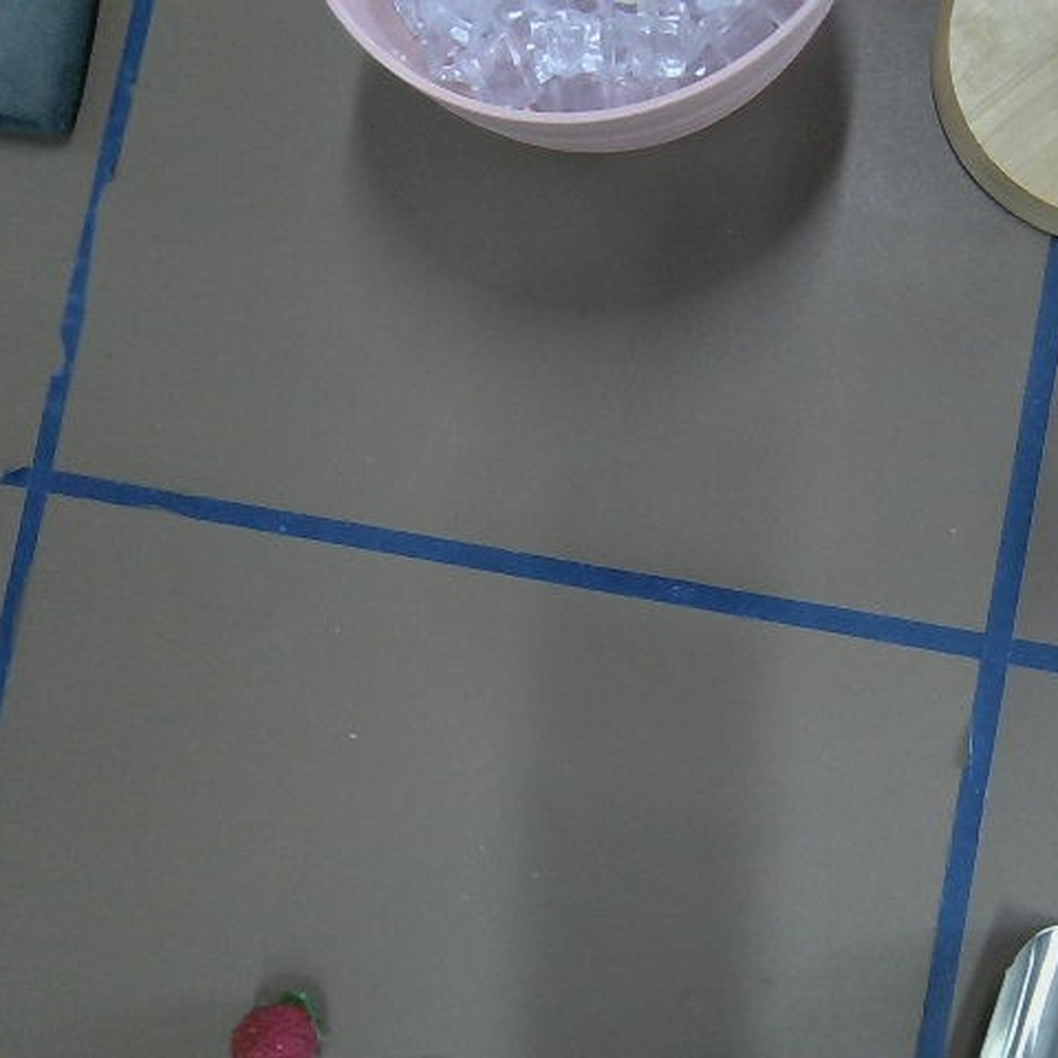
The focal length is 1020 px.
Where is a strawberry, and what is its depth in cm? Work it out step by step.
Location: (272, 1023)
Opposite edges: (239, 1024), (318, 1024)
Span in pixels = 318 - 239 = 79 px
Real span: about 2.9 cm
Depth = focal length * real span / span in pixels = 1020 * 2.9 / 79 = 37.4 cm
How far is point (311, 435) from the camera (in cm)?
42.0
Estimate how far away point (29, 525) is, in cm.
43.3
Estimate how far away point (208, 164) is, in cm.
43.4
